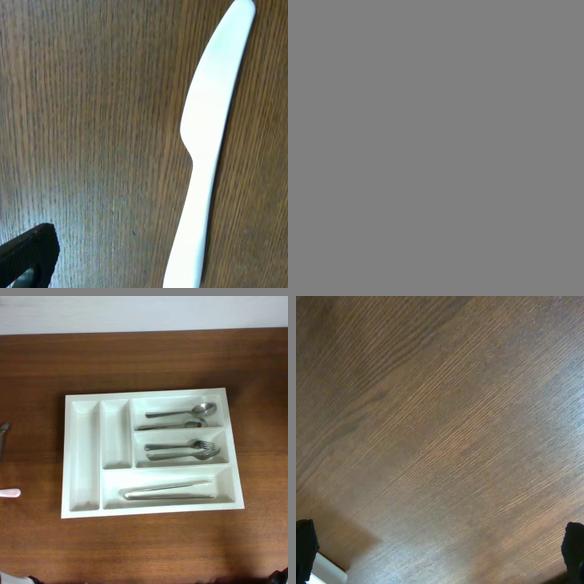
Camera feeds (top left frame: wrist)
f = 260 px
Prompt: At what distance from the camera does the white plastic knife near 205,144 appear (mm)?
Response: I'd estimate 131 millimeters.

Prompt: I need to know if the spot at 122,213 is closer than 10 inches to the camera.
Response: yes

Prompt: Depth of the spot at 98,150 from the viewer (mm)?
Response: 144 millimeters.

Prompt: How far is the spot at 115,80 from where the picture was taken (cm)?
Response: That's 13 centimeters.

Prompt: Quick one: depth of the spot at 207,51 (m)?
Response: It's 0.12 meters away.

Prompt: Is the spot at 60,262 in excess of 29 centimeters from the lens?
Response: no

